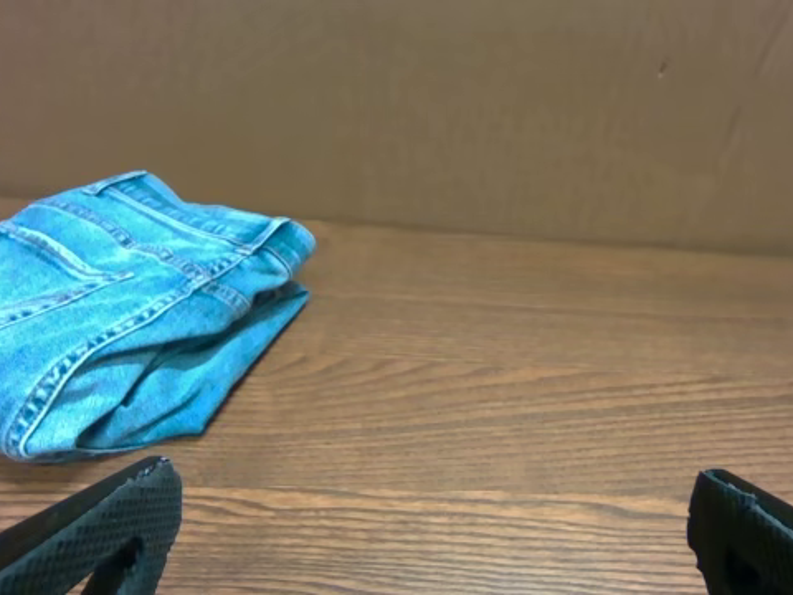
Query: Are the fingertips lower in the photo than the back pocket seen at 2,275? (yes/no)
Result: Yes.
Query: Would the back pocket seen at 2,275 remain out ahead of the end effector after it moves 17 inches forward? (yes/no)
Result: no
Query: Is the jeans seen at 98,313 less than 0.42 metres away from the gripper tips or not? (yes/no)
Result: yes
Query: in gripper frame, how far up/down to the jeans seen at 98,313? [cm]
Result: The up/down offset of the jeans seen at 98,313 from the tool axis, in gripper coordinates, is 7.1 centimetres down.
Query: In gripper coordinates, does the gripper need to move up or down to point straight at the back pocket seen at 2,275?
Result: In the gripper frame, the vertical direction toward the back pocket seen at 2,275 is down.
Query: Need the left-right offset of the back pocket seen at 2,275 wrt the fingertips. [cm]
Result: Centering the tool tip on the back pocket seen at 2,275 calls for a sideways translation of 28.8 centimetres left.
